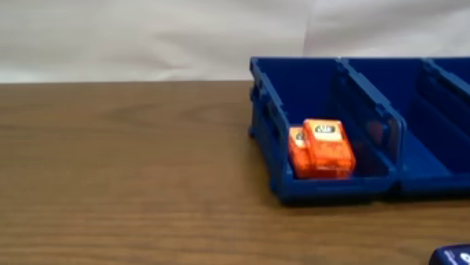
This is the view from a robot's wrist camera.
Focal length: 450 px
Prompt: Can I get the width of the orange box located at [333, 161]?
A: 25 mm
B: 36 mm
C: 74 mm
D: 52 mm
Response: B

